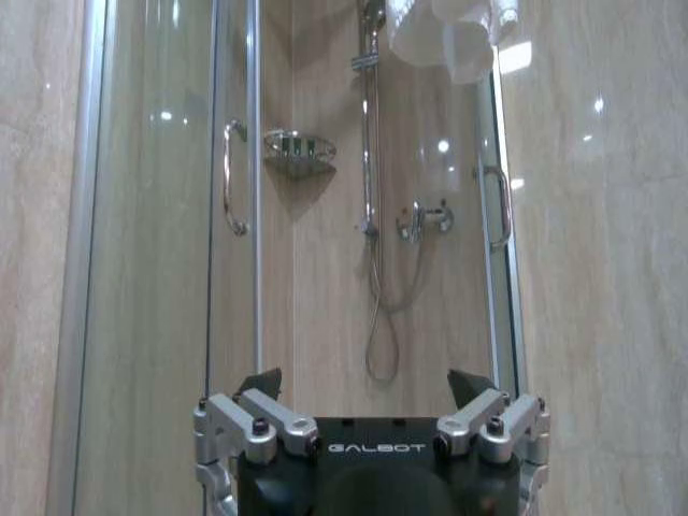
[request] What's the distance to the surface at (301, 32) from the camera position?
[reply] Looks like 1.648 meters.
[request] What's the distance to the surface at (240, 73) from the camera position?
[reply] Looks like 0.649 meters.
[request] What's the distance to the surface at (324, 253) from the camera position?
[reply] Looks like 1.477 meters.
[request] What's the distance to the surface at (119, 266) from the camera position?
[reply] Looks like 0.709 meters.
[request] What's the distance to the surface at (392, 212) from the camera position?
[reply] Looks like 1.362 meters.
[request] What's the distance to the surface at (102, 216) from the camera position?
[reply] Looks like 0.757 meters.
